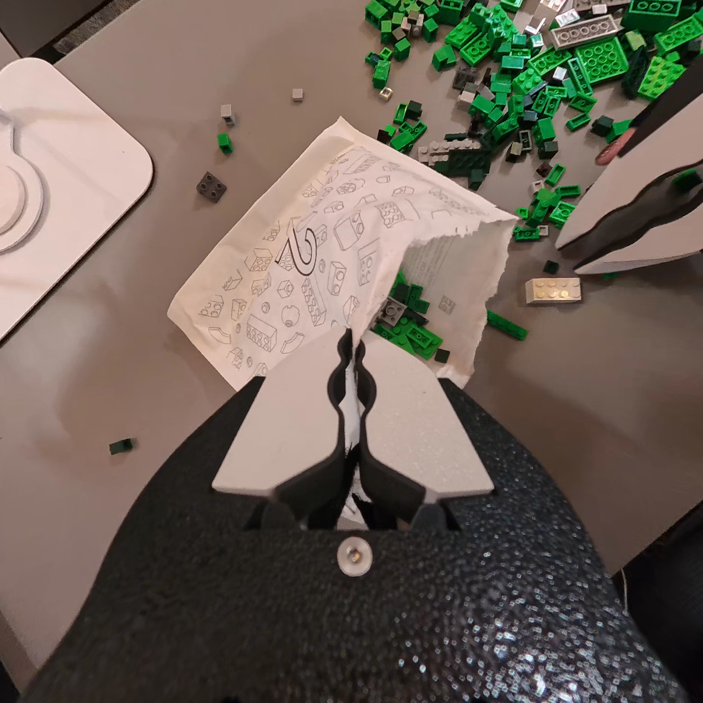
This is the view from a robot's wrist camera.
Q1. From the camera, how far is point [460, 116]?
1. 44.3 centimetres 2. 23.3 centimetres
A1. 2. 23.3 centimetres

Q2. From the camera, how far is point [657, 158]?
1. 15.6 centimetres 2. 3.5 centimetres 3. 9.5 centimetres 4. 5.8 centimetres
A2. 1. 15.6 centimetres

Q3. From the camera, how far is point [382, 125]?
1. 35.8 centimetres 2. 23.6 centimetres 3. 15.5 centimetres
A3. 2. 23.6 centimetres

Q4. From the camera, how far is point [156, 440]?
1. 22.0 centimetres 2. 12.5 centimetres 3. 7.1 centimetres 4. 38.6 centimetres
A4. 1. 22.0 centimetres

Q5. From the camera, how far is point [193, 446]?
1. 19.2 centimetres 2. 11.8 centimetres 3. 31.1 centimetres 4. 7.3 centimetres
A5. 4. 7.3 centimetres

